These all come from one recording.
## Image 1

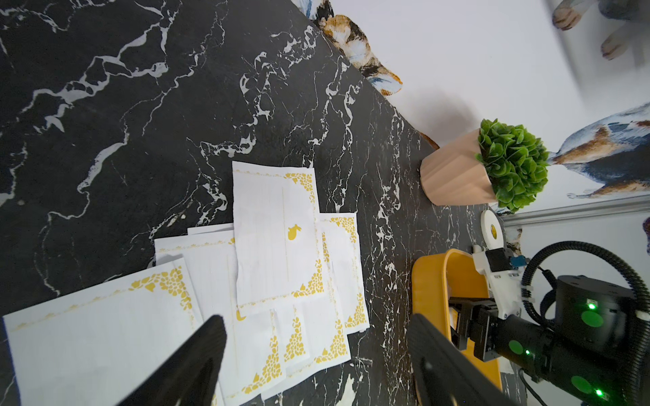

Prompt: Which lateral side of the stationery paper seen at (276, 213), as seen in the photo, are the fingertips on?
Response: right

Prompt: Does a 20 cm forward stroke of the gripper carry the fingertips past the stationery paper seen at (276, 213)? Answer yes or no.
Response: yes

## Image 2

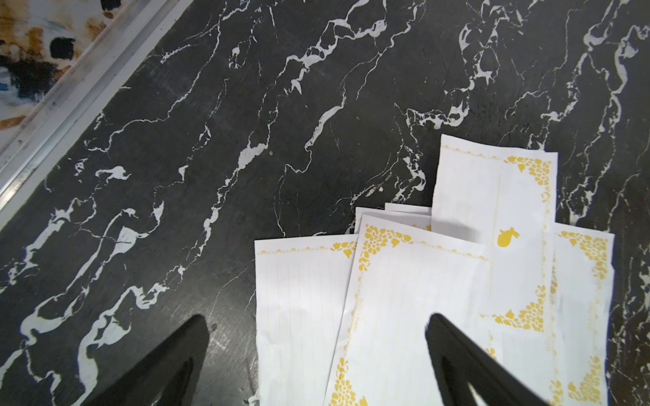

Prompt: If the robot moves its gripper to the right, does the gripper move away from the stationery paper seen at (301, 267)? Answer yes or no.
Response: yes

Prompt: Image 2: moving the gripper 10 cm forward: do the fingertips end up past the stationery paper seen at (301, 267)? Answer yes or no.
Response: yes

